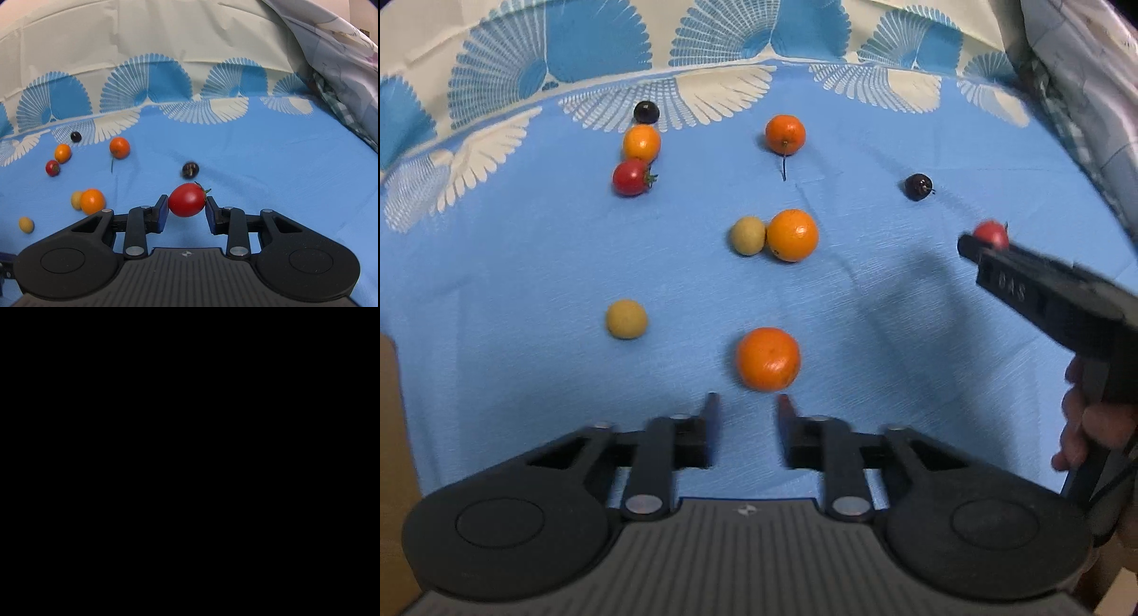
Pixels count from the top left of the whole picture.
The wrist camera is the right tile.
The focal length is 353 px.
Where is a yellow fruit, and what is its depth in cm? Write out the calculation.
Pixel: (626, 319)
Endpoints: (626, 298), (626, 340)
Size in the image = 340 - 298 = 42 px
Actual size ≈ 2.6 cm
Depth = focal length * actual size / size in the image = 353 * 2.6 / 42 = 21.9 cm
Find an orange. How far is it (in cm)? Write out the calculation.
Pixel: (769, 358)
Endpoints: (734, 359), (801, 359)
Size in the image = 801 - 734 = 67 px
Actual size ≈ 3.9 cm
Depth = focal length * actual size / size in the image = 353 * 3.9 / 67 = 20.5 cm
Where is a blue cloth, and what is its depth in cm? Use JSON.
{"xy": [522, 265], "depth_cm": 23.5}
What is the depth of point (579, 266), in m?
0.239
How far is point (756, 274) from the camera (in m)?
0.249
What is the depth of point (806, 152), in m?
0.313
